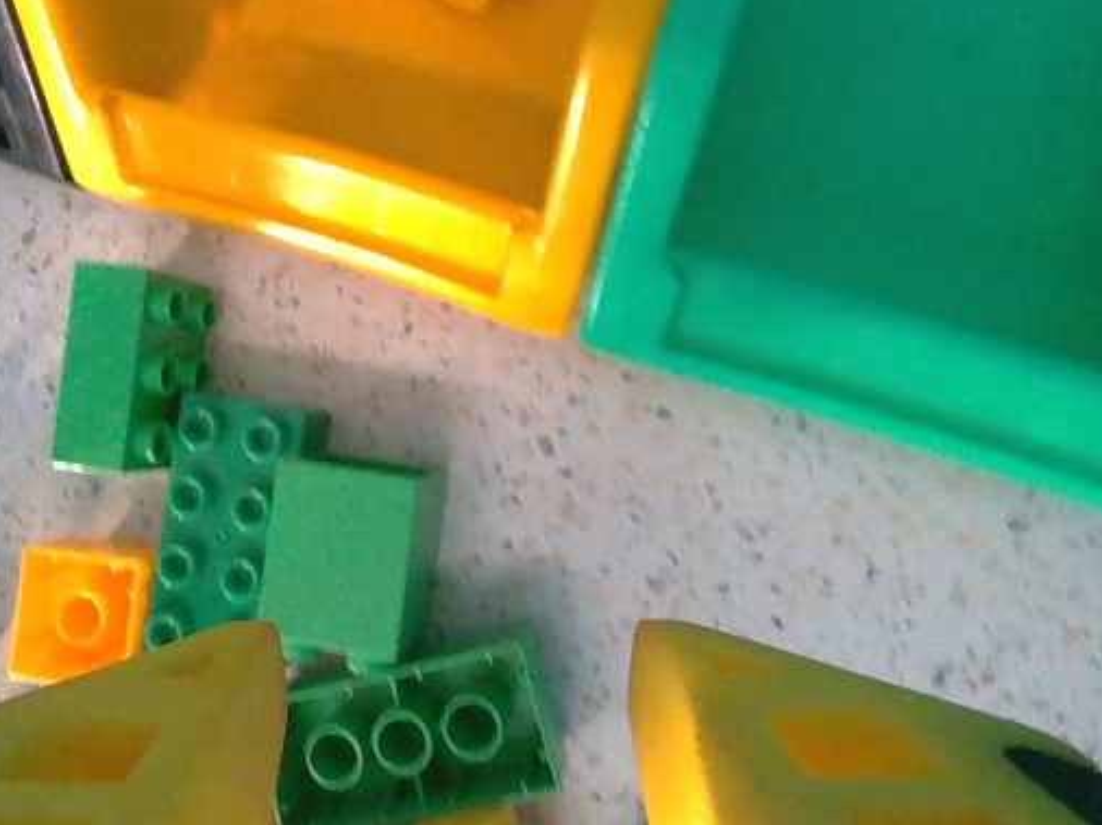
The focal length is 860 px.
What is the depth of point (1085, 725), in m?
0.177
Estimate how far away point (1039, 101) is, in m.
0.185
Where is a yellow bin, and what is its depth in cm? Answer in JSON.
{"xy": [353, 35], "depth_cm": 21.7}
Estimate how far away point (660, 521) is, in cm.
19.8
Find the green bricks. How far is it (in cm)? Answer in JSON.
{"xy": [414, 734], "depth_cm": 18.7}
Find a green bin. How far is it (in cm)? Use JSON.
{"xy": [920, 101], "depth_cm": 19.0}
